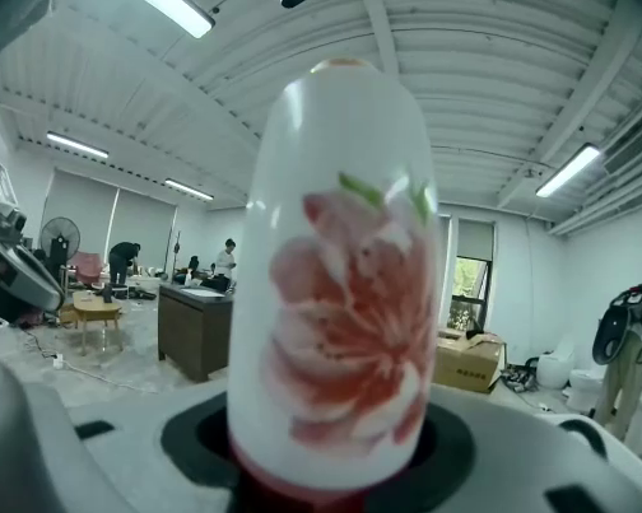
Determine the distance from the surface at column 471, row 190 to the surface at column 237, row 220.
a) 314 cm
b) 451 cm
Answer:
b)
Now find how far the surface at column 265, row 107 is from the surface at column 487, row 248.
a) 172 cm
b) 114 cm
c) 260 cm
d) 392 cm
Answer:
d)
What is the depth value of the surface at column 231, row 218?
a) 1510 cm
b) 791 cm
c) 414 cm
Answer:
c)
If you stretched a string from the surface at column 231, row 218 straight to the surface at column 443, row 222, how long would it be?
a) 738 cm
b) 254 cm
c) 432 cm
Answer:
c)
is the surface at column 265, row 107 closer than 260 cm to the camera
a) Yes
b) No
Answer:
a)
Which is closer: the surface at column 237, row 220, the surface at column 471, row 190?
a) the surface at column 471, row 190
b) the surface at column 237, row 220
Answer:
a)
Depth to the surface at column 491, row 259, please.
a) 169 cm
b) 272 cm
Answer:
b)
